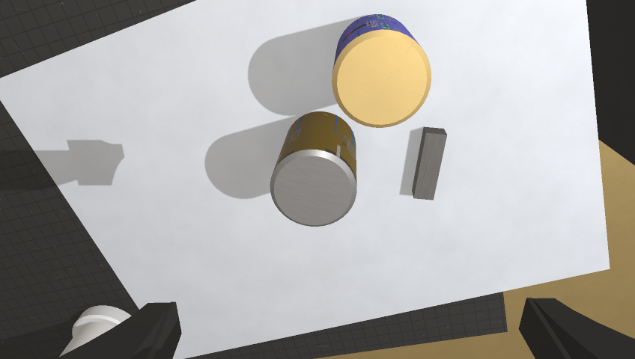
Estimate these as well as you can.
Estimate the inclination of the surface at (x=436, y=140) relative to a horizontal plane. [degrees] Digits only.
0

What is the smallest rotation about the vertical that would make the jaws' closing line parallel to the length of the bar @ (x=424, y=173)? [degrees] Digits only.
86

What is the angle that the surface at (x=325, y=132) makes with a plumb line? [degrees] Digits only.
0

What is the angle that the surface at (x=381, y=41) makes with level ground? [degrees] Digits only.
0

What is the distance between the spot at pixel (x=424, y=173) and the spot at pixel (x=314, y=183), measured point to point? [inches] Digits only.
6

